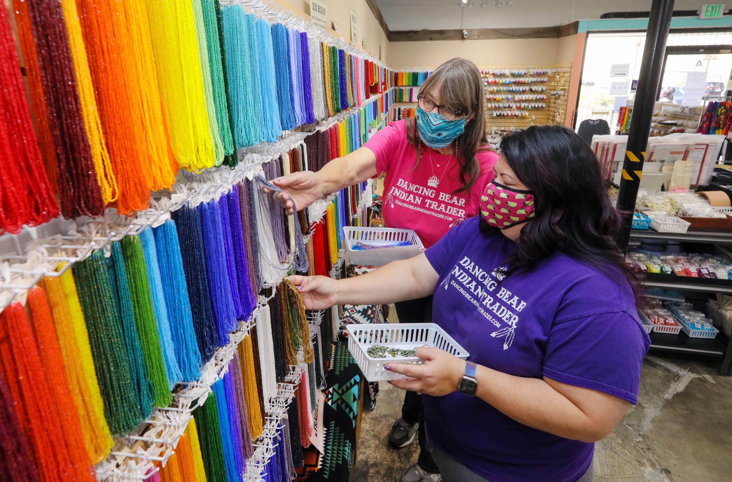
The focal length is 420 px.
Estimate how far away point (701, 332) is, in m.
3.332
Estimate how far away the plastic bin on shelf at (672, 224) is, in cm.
309.0
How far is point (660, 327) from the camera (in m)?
3.398
